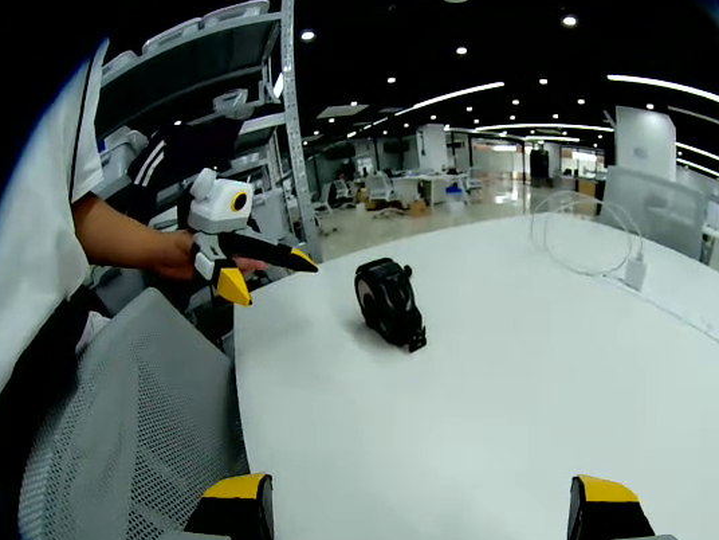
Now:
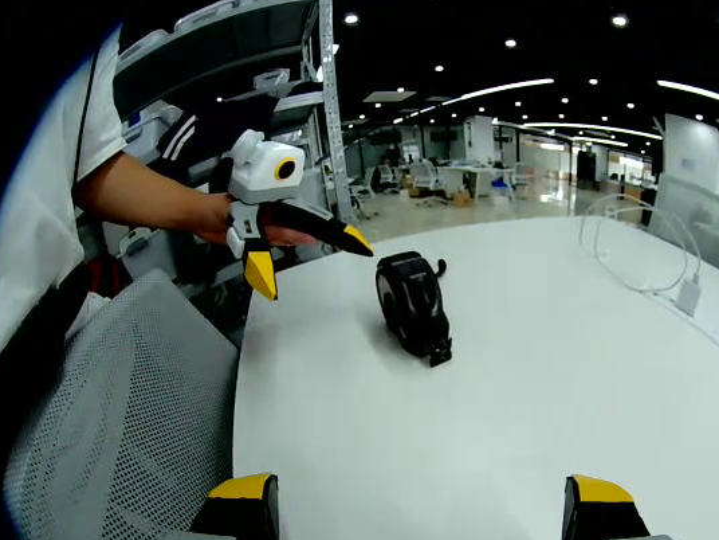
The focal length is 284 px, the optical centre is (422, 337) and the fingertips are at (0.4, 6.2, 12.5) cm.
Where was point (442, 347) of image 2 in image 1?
[418, 334]
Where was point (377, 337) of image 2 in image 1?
[359, 334]
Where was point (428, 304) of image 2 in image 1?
[404, 299]
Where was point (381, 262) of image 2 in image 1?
[359, 269]
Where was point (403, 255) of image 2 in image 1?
[378, 261]
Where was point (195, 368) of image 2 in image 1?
[195, 377]
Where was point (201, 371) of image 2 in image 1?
[201, 379]
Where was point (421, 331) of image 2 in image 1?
[399, 323]
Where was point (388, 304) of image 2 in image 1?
[367, 303]
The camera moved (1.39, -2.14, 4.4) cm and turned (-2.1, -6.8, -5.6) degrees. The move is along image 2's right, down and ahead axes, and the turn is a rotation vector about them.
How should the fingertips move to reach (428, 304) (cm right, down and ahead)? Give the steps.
Same point in image 1: (404, 299)
Lens distortion: small
With the camera's turn undone = (404, 299) rotated by (2.1, 6.8, 5.6) degrees = (442, 288)
Disparity in y = 288 - 304 = -16 px
Pixels from centre = 288 - 337 = -49 px
Depth = (focal length * move down - pixels from centre * move ahead) / disparity = (284 * (-2.14) - (-49) * 4.4) / (-16) = (-607.76 - (-215.6)) / (-16) = -392.16 / (-16) = 24.5 cm
Right of the camera = (x - centre x) * depth / focal length = (428 - 422) * 24.5 / 284 = 0.5 cm
Down from the camera = (y - centre y) * depth / focal length = (304 - 337) * 24.5 / 284 = -2.8 cm
From the fingertips = (right, down, depth) - fingertips = (0.5, -2.8, 24.5) - (0.4, 6.2, 12.5) = (0.1, -9.0, 12.0) cm
Is that point where the fingertips would close? no
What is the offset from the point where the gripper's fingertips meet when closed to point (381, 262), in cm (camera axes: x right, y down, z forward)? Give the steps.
Same point in image 1: (359, 269)
Lens distortion: too large to triangulate
Depth ≈ 27.4 cm
Right of the camera ≈ -4.0 cm
Down from the camera ≈ -7.4 cm
From the fingertips = (right, down, depth) - fingertips = (-4.0, -7.4, 27.4) - (0.4, 6.2, 12.5) = (-4.4, -13.6, 14.9) cm
Is that point where the fingertips would close? no
